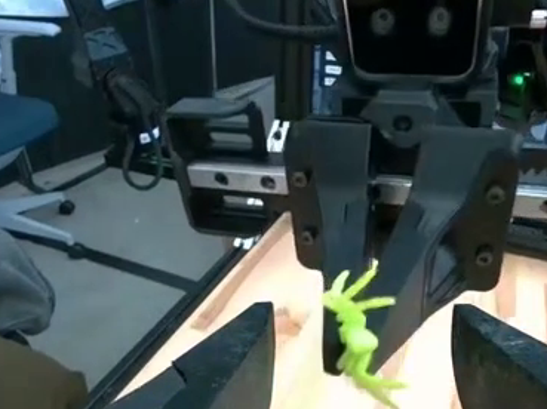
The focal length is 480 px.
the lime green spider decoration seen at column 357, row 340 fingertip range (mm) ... 5
